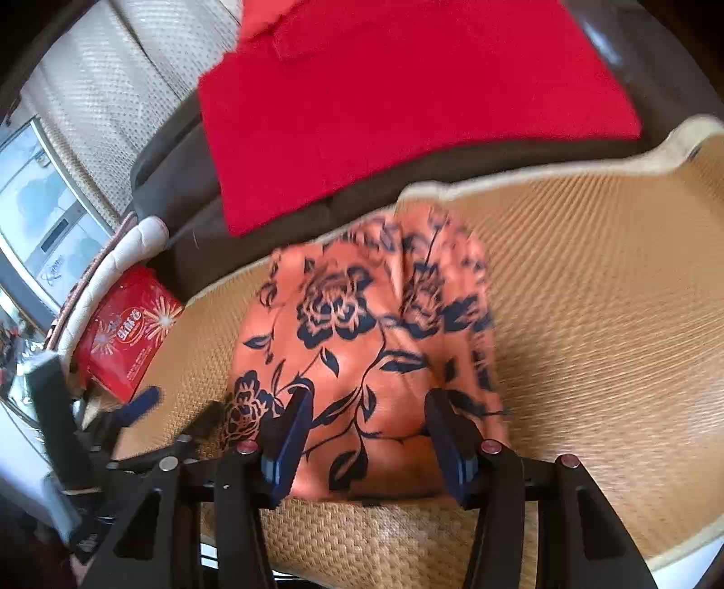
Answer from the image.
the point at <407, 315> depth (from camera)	6.6 inches.
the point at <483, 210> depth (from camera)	12.1 inches.
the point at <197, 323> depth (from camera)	18.8 inches.
